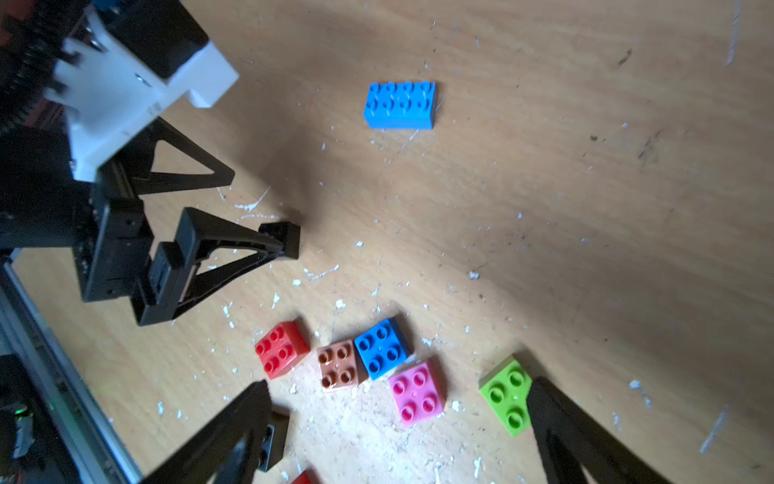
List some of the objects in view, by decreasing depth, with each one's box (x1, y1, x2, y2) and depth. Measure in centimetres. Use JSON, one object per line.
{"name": "blue toy brick", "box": [364, 81, 435, 129], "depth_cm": 23.8}
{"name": "red toy brick", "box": [255, 321, 310, 380], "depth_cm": 22.6}
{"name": "brown toy brick", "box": [317, 340, 359, 392], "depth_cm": 21.1}
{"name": "blue toy brick", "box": [354, 319, 408, 380], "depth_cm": 20.4}
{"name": "red toy brick", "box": [389, 362, 445, 427], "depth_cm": 19.0}
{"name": "lime green toy brick", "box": [480, 356, 532, 436], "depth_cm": 17.7}

